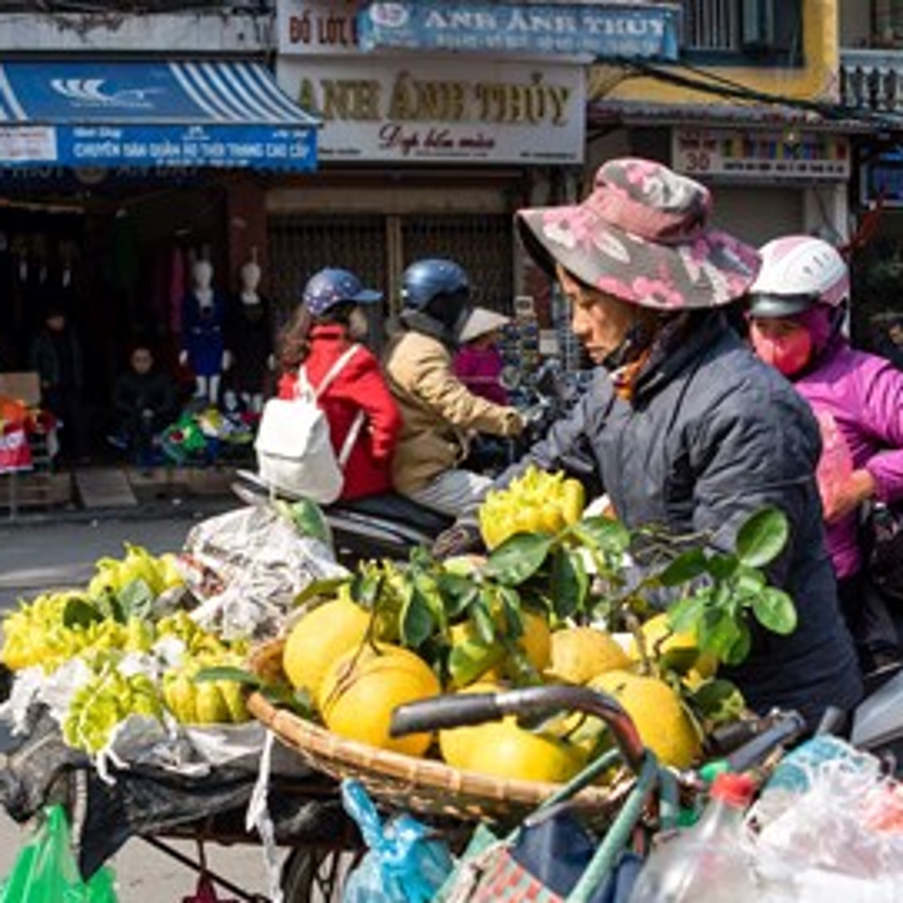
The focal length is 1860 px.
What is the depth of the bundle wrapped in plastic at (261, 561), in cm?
366.4
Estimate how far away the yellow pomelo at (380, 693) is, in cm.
271.5
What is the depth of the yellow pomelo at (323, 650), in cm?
288.9
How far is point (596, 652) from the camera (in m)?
2.83
